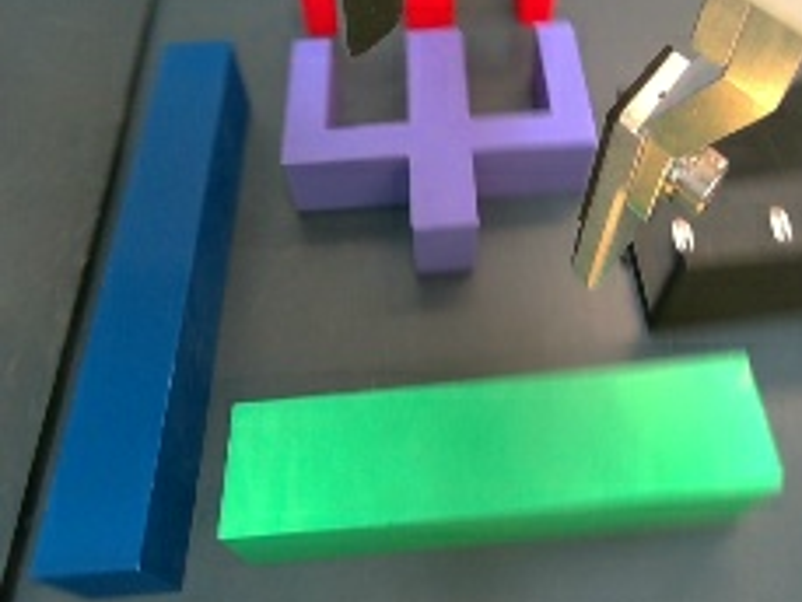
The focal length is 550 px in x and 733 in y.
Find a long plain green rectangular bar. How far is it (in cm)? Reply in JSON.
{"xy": [677, 442], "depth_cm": 19.8}
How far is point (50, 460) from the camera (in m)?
0.233
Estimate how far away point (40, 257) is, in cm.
25.4
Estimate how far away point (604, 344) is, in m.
0.256
